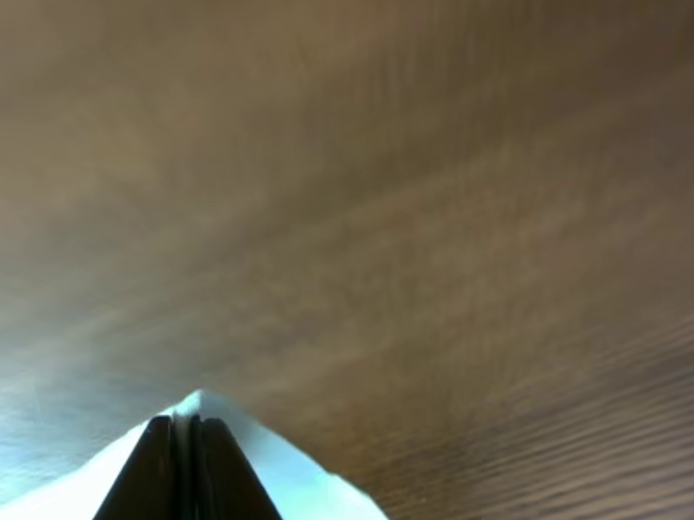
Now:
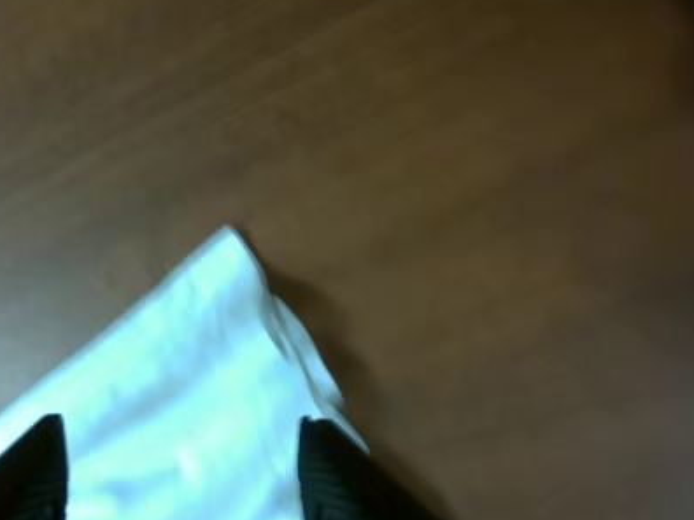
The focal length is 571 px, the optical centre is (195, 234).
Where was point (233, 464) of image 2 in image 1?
out of view
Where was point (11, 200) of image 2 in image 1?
[25, 353]
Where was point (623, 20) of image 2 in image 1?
out of view
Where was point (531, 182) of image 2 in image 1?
[613, 392]
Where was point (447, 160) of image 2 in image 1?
[515, 357]
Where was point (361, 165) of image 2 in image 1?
[418, 353]
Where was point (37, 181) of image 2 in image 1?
[56, 335]
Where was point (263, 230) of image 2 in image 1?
[308, 416]
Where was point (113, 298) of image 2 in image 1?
hidden
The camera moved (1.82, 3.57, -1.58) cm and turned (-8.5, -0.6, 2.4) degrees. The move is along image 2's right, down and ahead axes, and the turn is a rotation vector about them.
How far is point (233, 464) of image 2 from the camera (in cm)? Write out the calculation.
Same point in image 1: out of view, so can't triangulate
Depth by eye ≈ 22.8 cm
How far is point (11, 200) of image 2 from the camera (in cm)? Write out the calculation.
Same point in image 1: (25, 353)
Lens distortion: small
With the camera's turn undone = (25, 353) rotated by (8.5, 0.6, -2.4) degrees = (38, 273)
Disparity in y = 273 - 200 = 73 px
Pixels from centre = 273 - 234 = 39 px
Depth = (focal length · move down - pixels from centre · move ahead) / disparity = (571 · 3.57 - 39 · (-1.58)) / 73 = (2038.47 - (-61.62)) / 73 = 2100.09 / 73 = 28.8 cm
